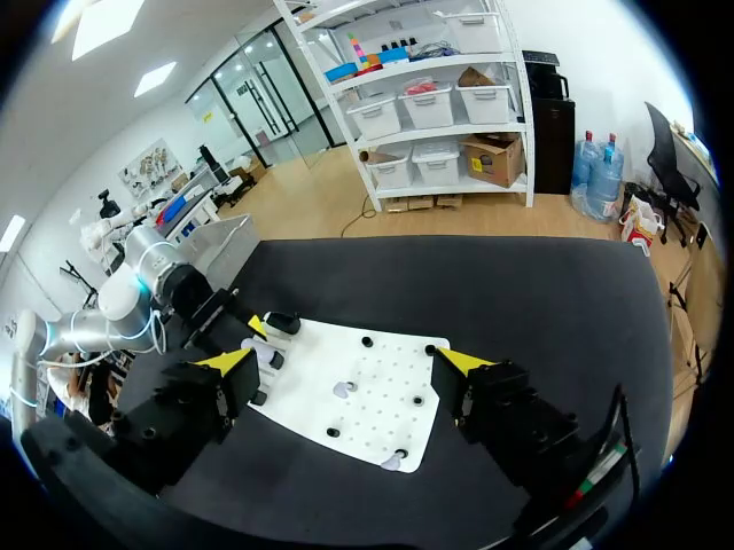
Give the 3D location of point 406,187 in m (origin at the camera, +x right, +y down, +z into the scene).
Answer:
(0.375, -0.564, 1.618)

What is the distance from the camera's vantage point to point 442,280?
0.322 m

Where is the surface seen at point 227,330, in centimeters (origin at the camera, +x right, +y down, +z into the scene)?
(-24.6, 12.4, 41.9)

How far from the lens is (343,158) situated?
2.950 metres

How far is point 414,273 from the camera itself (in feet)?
1.150

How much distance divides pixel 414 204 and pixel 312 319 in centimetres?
149.1

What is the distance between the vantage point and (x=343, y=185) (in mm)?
2379

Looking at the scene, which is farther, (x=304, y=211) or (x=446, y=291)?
(x=304, y=211)

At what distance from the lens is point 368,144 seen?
1.407m

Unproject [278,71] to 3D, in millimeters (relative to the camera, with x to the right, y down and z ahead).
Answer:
(-1077, -2814, 2509)

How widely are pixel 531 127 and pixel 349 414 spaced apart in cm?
152.3

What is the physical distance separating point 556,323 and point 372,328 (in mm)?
243

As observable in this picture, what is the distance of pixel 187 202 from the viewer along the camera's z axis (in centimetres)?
168.2

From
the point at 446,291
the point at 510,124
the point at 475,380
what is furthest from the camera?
the point at 510,124

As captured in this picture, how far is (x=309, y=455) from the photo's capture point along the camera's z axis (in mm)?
218

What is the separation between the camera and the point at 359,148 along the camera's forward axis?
4.805 feet

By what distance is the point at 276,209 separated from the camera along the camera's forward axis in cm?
259.8

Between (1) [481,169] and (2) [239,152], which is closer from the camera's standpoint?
(1) [481,169]

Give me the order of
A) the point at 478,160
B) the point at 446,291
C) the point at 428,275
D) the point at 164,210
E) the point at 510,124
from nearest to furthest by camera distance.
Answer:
the point at 446,291 → the point at 428,275 → the point at 510,124 → the point at 478,160 → the point at 164,210

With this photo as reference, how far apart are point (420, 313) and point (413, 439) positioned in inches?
6.27

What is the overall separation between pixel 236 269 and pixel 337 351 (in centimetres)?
36.4

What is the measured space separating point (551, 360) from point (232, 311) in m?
0.433

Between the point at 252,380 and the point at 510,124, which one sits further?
the point at 510,124
